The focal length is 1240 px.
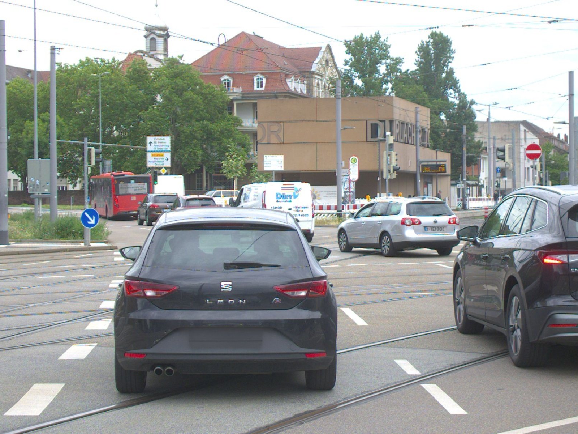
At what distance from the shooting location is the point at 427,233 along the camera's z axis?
29921mm

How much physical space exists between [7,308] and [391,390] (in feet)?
28.5

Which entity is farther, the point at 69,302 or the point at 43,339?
the point at 69,302

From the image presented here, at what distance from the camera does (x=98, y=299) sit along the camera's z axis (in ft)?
61.1

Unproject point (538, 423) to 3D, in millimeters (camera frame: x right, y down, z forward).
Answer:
(1672, 1370, 8285)

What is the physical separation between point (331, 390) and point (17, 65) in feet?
109

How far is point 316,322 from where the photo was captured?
8757 millimetres

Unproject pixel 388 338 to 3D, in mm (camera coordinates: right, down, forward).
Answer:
(1069, 1298, 13315)

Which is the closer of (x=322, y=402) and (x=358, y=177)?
(x=322, y=402)

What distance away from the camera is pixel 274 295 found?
28.7 ft

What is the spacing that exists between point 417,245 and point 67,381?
20656 millimetres

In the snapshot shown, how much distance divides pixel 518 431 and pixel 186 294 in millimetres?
2462

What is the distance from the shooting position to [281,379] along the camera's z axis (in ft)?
28.8

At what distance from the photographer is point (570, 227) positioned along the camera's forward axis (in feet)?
33.9

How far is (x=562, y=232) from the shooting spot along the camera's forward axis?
10213mm

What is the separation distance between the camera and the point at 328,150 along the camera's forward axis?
3144 inches

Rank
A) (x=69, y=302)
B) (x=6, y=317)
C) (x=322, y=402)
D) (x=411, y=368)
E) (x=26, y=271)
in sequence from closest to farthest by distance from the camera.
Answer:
1. (x=322, y=402)
2. (x=411, y=368)
3. (x=6, y=317)
4. (x=69, y=302)
5. (x=26, y=271)

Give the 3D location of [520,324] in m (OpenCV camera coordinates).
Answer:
(2.08, 0.96, 11.13)

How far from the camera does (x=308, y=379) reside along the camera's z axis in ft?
28.8

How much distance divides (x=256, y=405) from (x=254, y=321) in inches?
28.3

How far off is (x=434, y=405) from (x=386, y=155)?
230ft

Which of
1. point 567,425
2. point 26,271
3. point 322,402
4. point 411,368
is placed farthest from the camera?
point 26,271

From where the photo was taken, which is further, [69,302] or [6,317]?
[69,302]
